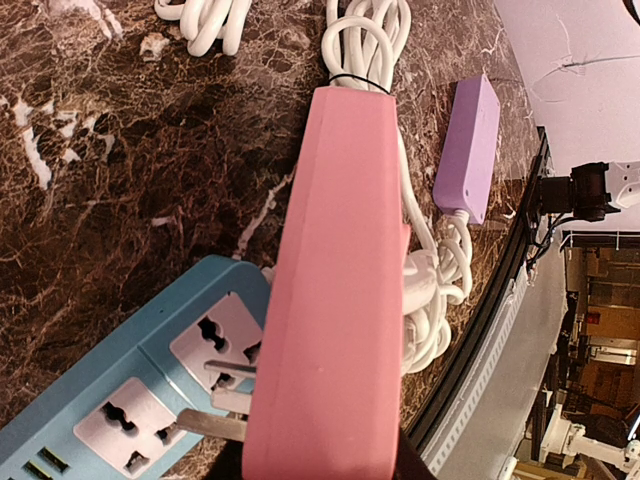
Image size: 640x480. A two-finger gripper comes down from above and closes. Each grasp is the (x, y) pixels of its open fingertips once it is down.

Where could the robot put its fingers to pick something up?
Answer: [[348, 54], [399, 43]]

